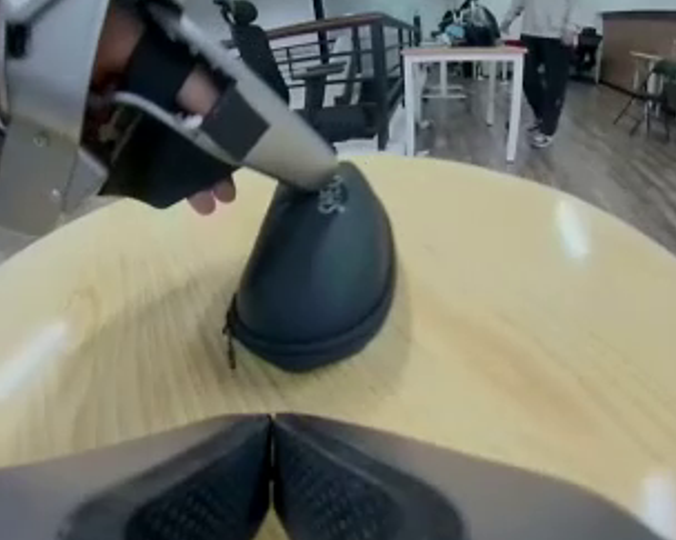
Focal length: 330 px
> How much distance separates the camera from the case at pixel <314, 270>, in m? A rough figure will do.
0.15 metres
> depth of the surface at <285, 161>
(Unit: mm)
131 millimetres
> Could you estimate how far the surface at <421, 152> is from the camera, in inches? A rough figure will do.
99 inches
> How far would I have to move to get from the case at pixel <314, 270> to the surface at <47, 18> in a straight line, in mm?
135 millimetres
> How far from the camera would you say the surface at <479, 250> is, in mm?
220 millimetres
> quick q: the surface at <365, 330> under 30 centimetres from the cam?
yes
